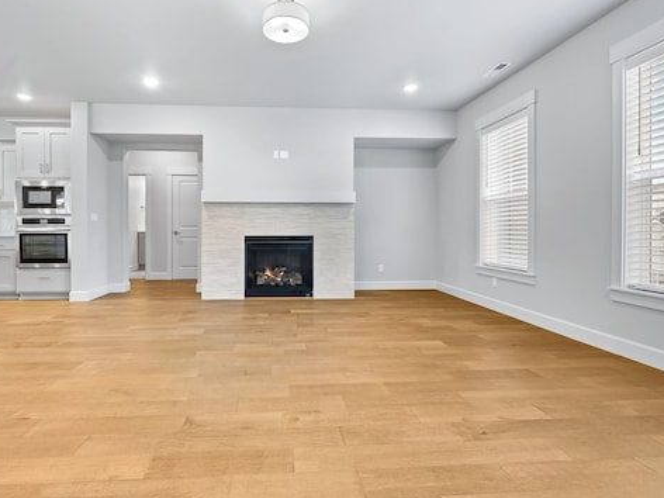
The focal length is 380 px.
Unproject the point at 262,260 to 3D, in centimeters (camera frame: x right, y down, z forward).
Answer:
(-106, 17, 559)

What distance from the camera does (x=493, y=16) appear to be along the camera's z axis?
317 centimetres

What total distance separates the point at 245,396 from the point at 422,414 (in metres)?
0.96

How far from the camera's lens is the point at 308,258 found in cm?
562

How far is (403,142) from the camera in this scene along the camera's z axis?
5.99 meters

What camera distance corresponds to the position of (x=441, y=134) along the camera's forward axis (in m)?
5.77

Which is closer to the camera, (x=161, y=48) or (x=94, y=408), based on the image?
(x=94, y=408)

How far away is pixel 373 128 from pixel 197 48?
283cm

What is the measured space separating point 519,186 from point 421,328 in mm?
1993

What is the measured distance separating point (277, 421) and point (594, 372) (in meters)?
2.20

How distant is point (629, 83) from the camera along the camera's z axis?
3.09 m

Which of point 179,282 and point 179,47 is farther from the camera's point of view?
point 179,282

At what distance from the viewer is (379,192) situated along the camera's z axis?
6.38 meters

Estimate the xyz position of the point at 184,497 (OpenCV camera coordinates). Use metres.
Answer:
(-0.52, 0.87, 1.31)

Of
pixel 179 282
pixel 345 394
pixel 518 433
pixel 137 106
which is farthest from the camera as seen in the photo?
pixel 179 282

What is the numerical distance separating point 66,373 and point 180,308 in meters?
2.17

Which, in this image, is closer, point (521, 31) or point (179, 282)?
point (521, 31)

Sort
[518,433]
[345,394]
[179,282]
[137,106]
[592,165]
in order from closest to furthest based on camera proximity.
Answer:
[518,433]
[345,394]
[592,165]
[137,106]
[179,282]

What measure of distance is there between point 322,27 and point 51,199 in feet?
14.8

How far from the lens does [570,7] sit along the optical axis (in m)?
3.11

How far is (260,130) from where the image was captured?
5336mm

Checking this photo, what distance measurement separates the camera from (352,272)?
5.63m

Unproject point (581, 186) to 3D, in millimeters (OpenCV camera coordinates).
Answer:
(2140, -549, 3532)
